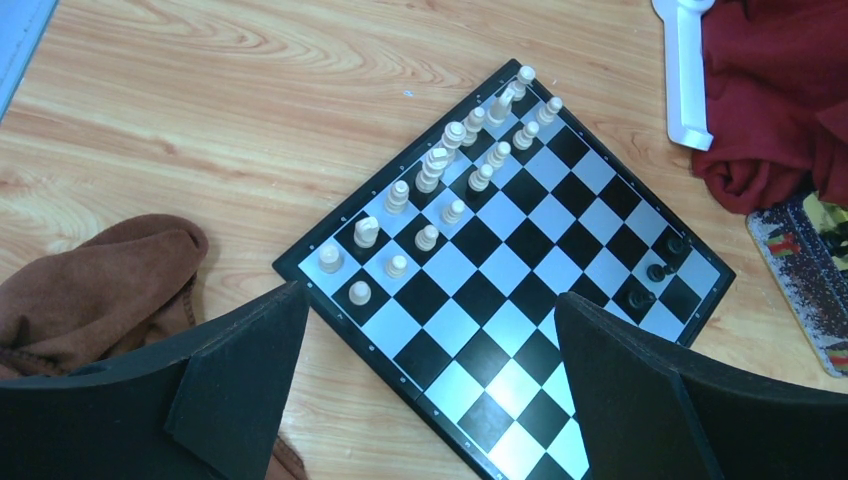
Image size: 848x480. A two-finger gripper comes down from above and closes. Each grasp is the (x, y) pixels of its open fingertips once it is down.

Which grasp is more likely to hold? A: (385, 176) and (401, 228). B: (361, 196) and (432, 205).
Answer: A

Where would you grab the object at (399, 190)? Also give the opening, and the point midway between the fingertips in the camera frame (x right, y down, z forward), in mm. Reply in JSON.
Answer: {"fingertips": [[372, 196], [418, 211]], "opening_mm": 36, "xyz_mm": [-27, -31, 329]}

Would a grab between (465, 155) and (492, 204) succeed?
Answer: No

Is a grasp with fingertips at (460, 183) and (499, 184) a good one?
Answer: Yes

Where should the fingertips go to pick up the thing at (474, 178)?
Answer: [[477, 198], [480, 162]]

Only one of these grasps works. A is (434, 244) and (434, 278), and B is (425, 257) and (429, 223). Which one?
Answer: B

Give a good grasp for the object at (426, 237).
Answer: [[424, 219], [425, 260]]

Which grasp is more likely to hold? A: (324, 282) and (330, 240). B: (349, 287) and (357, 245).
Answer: A

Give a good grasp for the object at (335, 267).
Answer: [[305, 258], [354, 265]]

